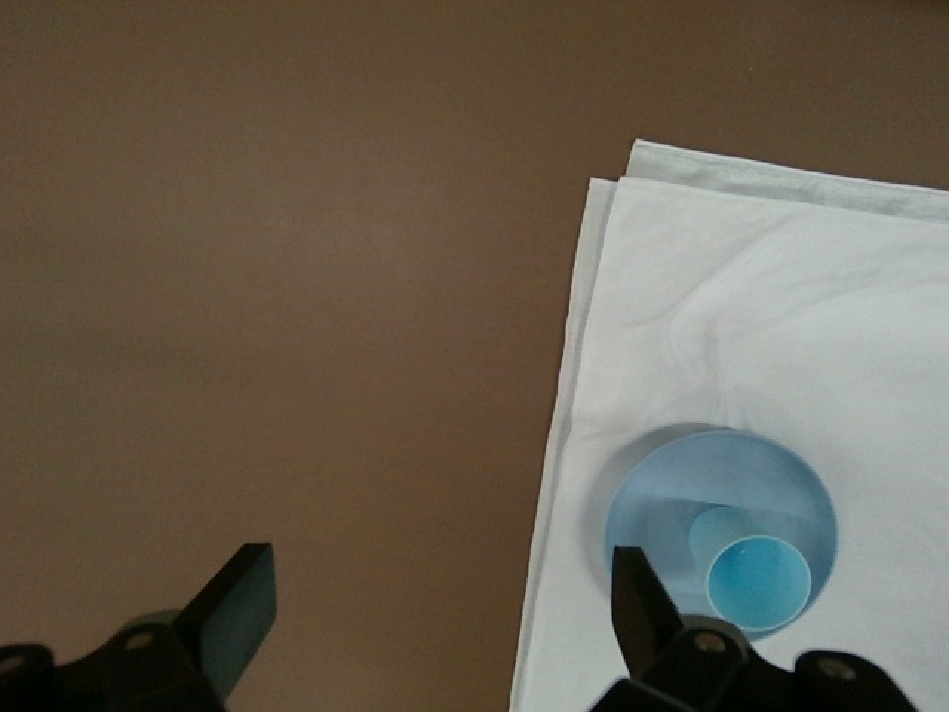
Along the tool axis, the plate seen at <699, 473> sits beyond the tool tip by 33.5 cm.
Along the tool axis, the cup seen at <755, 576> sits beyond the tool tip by 28.9 cm.
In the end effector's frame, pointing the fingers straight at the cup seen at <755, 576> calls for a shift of 23.4 cm to the right and 13.7 cm down.
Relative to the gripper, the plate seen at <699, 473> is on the right.
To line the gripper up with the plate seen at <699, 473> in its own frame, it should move 20.3 cm to the right and 6.5 cm down.
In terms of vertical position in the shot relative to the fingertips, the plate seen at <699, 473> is further up.
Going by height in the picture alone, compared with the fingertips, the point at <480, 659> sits lower.
